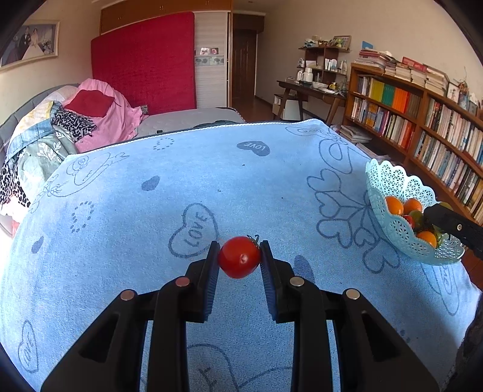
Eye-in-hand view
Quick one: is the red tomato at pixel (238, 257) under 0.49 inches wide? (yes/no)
No.
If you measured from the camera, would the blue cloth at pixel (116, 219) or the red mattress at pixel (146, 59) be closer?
blue cloth
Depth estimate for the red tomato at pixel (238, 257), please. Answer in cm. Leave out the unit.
10.6
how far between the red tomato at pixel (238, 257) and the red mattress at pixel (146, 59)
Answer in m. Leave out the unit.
3.171
